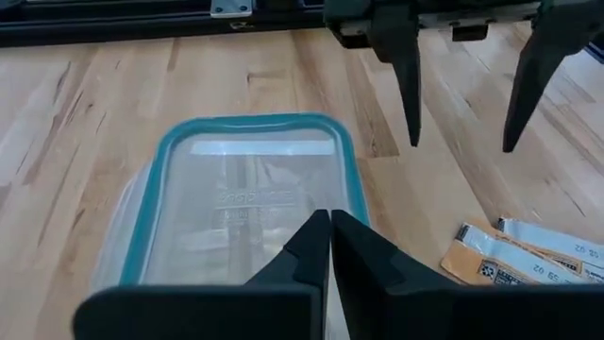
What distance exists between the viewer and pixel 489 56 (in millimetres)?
361

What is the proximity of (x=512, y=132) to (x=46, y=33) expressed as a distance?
48.4 centimetres

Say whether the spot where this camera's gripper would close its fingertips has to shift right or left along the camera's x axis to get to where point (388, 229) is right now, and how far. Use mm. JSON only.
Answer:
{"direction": "right", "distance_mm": 50}

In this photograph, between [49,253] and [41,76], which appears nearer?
[49,253]

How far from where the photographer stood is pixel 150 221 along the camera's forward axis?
8.59 inches

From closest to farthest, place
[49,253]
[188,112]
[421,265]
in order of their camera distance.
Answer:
[421,265], [49,253], [188,112]

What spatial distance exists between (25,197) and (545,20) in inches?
14.56

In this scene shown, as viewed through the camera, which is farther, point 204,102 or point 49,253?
point 204,102

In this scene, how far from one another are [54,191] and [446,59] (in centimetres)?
41.0

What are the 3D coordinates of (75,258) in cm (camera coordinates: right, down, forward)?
(-15.5, 5.7, 20.5)

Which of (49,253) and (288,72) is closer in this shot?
(49,253)

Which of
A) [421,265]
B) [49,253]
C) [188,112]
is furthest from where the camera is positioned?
[188,112]

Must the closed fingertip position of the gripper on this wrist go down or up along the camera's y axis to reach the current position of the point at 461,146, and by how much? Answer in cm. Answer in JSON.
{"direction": "up", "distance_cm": 4.2}

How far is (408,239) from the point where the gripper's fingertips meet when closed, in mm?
125

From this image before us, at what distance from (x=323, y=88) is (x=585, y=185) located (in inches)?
9.45

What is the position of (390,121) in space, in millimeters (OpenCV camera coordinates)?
(81, -49, 288)

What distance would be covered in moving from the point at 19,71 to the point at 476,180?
1.541ft

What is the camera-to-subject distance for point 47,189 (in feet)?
0.782

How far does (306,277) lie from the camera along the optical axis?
0.199 feet

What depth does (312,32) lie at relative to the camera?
1.286 ft

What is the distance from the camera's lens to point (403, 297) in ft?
0.164

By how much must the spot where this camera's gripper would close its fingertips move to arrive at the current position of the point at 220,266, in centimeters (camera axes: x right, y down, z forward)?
(-6.6, 4.3, 9.3)

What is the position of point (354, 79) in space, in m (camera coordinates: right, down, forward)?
(0.054, -0.101, 0.329)

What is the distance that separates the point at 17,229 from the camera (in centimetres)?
21.7

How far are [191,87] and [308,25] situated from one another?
0.172 meters

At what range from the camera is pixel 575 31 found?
0.165 m

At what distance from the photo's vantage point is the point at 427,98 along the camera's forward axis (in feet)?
1.016
